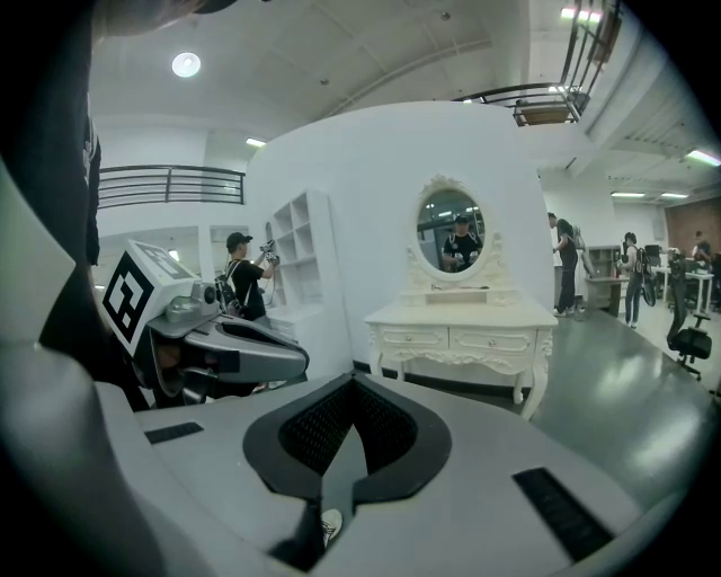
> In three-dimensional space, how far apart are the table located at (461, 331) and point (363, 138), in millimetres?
~1712 millimetres
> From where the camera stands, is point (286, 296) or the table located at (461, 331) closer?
the table located at (461, 331)
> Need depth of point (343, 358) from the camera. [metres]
~1.70 metres
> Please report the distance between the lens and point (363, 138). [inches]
~49 inches
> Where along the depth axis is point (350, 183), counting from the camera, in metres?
~1.42 metres
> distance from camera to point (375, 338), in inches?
~41 inches
